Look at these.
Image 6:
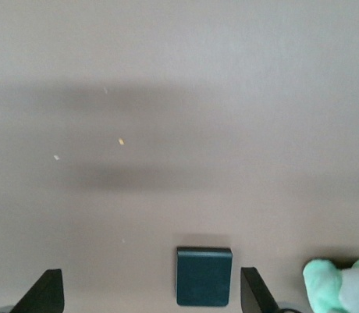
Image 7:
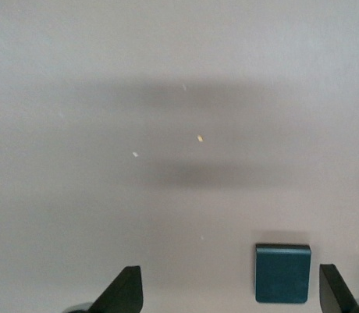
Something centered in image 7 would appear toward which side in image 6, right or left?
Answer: left
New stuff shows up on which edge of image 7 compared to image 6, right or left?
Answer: left
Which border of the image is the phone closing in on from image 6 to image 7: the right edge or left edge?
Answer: right edge
